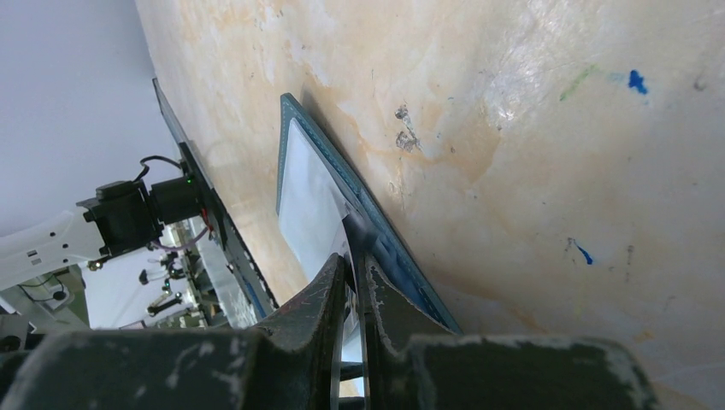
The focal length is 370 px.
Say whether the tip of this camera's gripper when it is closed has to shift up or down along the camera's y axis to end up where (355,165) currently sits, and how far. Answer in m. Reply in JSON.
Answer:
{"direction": "up", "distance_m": 0.037}

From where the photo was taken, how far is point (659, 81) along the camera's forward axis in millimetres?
56

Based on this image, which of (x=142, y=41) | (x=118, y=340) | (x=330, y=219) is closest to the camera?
(x=118, y=340)

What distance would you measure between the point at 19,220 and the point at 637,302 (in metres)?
0.997

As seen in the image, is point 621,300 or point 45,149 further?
point 45,149

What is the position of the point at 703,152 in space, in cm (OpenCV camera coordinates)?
(5.1, -0.8, 5.4)

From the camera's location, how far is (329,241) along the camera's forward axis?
17.7cm

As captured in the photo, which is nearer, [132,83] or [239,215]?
[239,215]

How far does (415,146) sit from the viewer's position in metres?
0.111

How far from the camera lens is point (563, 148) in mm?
72

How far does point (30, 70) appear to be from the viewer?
59.9 centimetres

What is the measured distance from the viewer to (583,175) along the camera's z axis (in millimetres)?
70

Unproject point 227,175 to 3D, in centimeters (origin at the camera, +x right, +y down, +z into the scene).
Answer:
(-13.9, -3.3, 37.9)

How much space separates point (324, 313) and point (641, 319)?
0.064m

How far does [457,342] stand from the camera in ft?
0.108

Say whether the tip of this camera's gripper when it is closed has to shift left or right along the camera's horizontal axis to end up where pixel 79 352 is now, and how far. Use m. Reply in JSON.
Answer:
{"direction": "left", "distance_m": 0.021}

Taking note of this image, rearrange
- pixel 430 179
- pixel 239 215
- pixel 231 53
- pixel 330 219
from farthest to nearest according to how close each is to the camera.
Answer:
1. pixel 239 215
2. pixel 231 53
3. pixel 330 219
4. pixel 430 179

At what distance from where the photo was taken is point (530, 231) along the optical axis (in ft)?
0.279

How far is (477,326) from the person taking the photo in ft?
0.369

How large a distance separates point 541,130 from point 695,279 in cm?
3.6

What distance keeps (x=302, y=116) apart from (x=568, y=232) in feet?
0.372

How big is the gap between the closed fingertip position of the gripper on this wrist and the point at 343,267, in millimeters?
10

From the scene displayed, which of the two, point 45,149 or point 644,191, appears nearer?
point 644,191

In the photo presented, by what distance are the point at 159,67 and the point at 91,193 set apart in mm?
383

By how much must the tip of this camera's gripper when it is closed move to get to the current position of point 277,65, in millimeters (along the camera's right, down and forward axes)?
(-37, -89, 29)

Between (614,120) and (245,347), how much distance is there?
0.067m

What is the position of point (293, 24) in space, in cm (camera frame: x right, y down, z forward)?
(-2.8, -7.5, 15.1)
